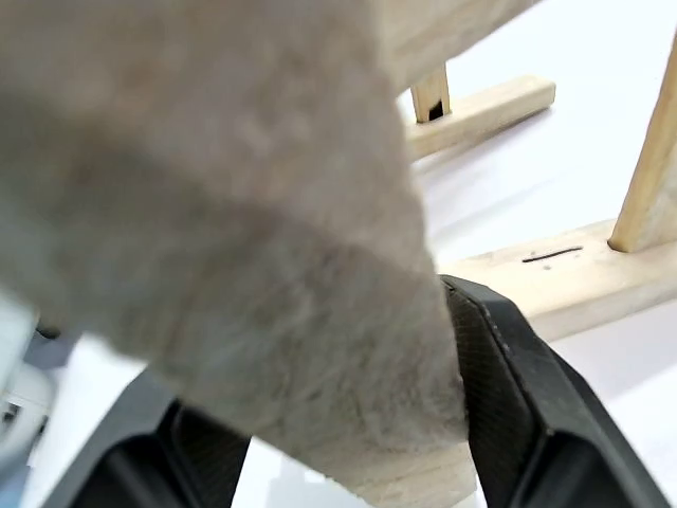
Input: How far is point (x=491, y=309) from me, looking through this camera?
Output: 6.5 centimetres
Input: Roughly how far is point (x=35, y=142) from point (x=268, y=134) in the actual scene?
Output: 4.5 centimetres
Input: Who's farther from the camera here, point (x=522, y=387) or point (x=535, y=93)?
Output: Point (x=535, y=93)
Input: Between point (x=535, y=93) and point (x=522, y=387), how far is it?
Output: 28.8 centimetres
Input: i need the depth for point (x=44, y=156)
Output: 6.0 centimetres
